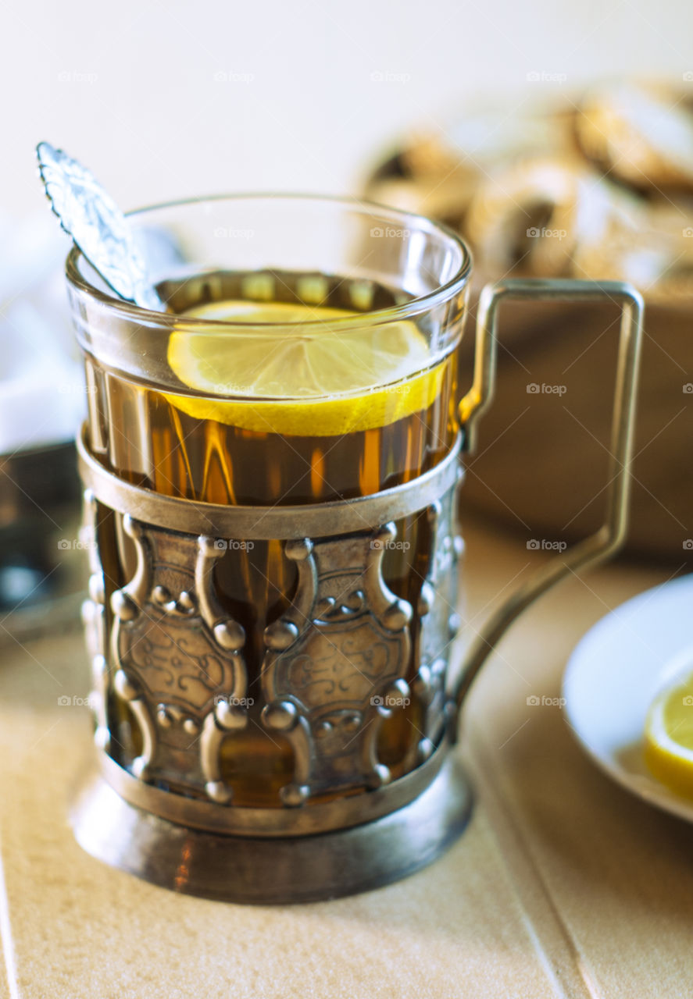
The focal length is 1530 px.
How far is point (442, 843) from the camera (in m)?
0.303
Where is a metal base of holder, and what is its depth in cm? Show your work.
Location: (271, 855)
Edge pixels: (85, 849), (463, 828)
Span in pixels = √((463 − 85)² + (849 − 828)²) = 379 px
Actual span ≈ 7.3 cm
Depth = focal length × actual span / span in pixels = 1530 × 7.3 / 379 = 29.5 cm
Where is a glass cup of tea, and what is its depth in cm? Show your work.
Location: (287, 541)
Edge pixels: (252, 900), (322, 200)
Span in pixels = √((322 − 252)² + (900 − 200)²) = 703 px
Actual span ≈ 12.9 cm
Depth = focal length × actual span / span in pixels = 1530 × 12.9 / 703 = 28.1 cm
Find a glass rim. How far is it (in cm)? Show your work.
Location: (341, 321)
Edge pixels: (65, 273), (470, 257)
Span in pixels = √((470 − 65)² + (273 − 257)²) = 405 px
Actual span ≈ 7.0 cm
Depth = focal length × actual span / span in pixels = 1530 × 7.0 / 405 = 26.4 cm
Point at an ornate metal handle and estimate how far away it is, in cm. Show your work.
Location: (619, 441)
Edge pixels: (457, 713), (577, 282)
Span in pixels = √((577 − 457)² + (713 − 282)²) = 447 px
Actual span ≈ 8.5 cm
Depth = focal length × actual span / span in pixels = 1530 × 8.5 / 447 = 29.1 cm
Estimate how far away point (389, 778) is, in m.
0.295
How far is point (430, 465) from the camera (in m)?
0.282
